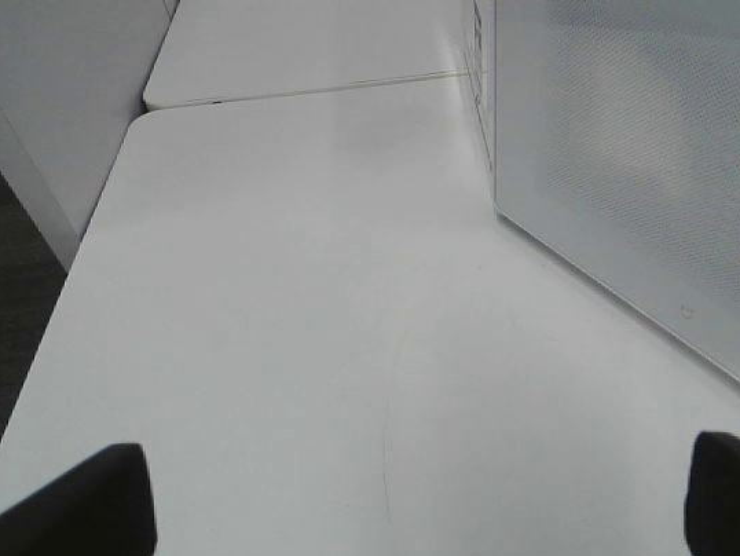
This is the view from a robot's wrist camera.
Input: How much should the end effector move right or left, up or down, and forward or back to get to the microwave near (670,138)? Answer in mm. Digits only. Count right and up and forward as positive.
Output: 142, 24, 268
